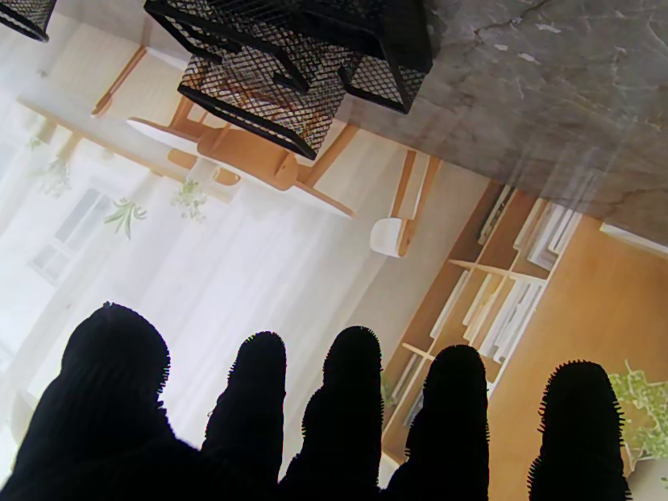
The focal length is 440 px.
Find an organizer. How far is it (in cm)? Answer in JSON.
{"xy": [297, 64], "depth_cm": 28.4}
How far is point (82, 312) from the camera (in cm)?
61.0
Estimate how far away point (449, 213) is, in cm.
52.5
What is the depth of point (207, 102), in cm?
31.4
